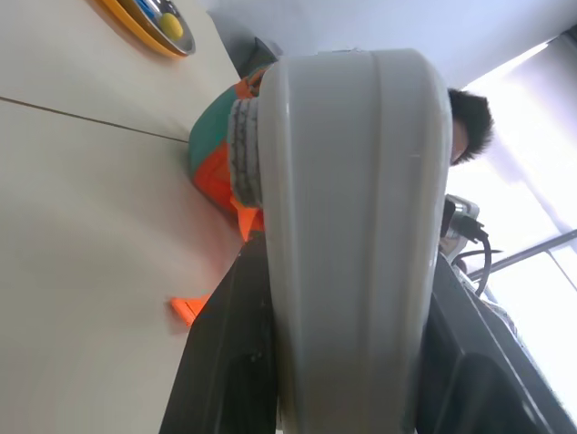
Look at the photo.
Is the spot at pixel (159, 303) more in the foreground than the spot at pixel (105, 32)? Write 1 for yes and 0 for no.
1
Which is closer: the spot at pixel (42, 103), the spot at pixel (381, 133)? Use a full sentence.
Looking at the spot at pixel (42, 103) and the spot at pixel (381, 133), the camera sits closer to the spot at pixel (381, 133).
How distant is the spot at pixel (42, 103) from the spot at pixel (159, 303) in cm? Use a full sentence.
From the spot at pixel (159, 303) to the spot at pixel (42, 103) it is 16.0 cm.
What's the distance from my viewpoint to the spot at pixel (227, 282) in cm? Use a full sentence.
In camera coordinates, the spot at pixel (227, 282) has a depth of 6.6 cm.
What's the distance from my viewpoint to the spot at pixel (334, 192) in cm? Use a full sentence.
In this image, the depth of the spot at pixel (334, 192) is roughly 5.5 cm.
